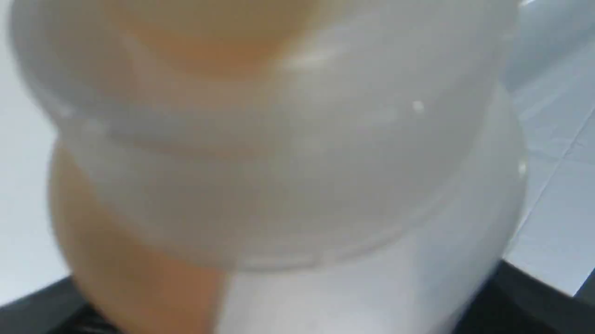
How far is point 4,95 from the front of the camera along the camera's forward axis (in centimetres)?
25.9

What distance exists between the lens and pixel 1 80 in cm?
25.4

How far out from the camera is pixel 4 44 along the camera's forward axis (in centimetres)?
24.8

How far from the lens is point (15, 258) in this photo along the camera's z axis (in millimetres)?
322

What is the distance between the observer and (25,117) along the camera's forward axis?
0.928 feet

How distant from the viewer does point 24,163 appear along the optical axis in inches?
11.69

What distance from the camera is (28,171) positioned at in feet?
0.997

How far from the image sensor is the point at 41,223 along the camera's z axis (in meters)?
0.340

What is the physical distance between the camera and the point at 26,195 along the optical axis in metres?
0.312
